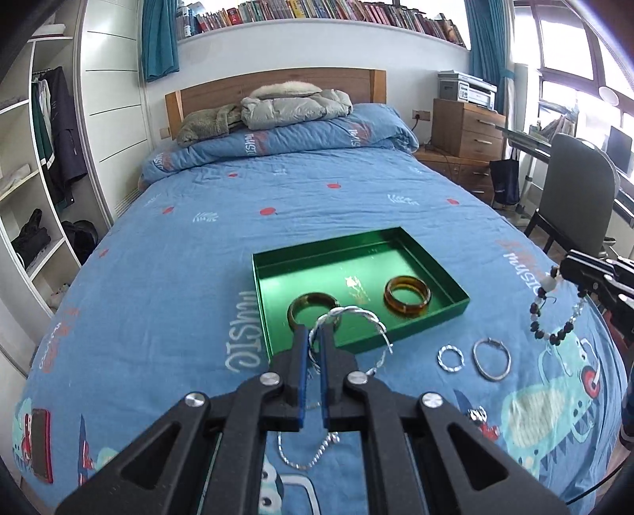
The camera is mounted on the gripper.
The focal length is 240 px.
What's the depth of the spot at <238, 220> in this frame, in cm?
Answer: 59.6 cm.
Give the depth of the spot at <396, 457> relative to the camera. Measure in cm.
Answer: 4.5 cm.
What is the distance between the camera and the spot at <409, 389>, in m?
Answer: 0.250 m.
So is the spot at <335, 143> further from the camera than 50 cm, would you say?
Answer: Yes.
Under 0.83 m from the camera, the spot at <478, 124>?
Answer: No.
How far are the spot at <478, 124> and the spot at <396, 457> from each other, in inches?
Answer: 78.0 in.
